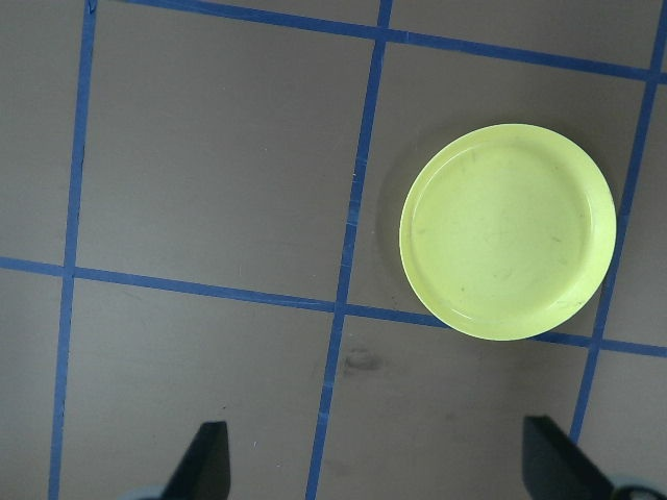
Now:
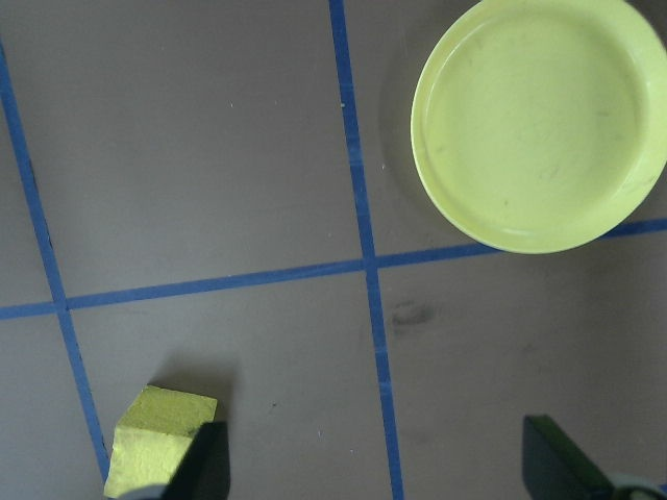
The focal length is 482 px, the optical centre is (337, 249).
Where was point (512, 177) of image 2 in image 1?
[473, 270]
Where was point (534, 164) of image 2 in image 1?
[493, 264]
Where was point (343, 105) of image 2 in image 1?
[354, 174]
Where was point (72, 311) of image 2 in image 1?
[76, 280]
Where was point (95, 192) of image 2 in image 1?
[130, 186]
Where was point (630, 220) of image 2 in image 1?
[556, 330]
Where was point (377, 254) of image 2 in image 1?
[348, 302]
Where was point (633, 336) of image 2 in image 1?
hidden
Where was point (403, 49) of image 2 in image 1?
[413, 146]
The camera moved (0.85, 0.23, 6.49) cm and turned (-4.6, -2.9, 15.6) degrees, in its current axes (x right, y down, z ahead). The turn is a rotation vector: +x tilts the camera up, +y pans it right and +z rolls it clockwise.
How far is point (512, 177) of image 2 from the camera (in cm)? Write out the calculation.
Match in image 1: (473, 270)
Lens distortion: small
With the camera's turn undone = (473, 270) rotated by (4.6, 2.9, -15.6) degrees = (495, 190)
Disparity in x = 495 - 512 = -17 px
Pixels from centre = 495 - 337 = 158 px
Depth = (focal length · move right - pixels from centre · move ahead) / disparity = (482 · 0.85 - 158 · 6.49) / (-17) = (409.7 - 1025.42) / (-17) = -615.72 / (-17) = 36.2 cm
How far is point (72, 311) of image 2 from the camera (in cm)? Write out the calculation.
Match in image 1: (76, 280)
Lens distortion: small
With the camera's turn undone = (76, 280) rotated by (4.6, 2.9, -15.6) degrees = (120, 305)
Disparity in x = 120 - 72 = 48 px
Pixels from centre = 120 - 337 = -217 px
Depth = (focal length · move right - pixels from centre · move ahead) / disparity = (482 · 0.85 - (-217) · 6.49) / 48 = (409.7 - (-1408.33)) / 48 = 1818.03 / 48 = 37.9 cm
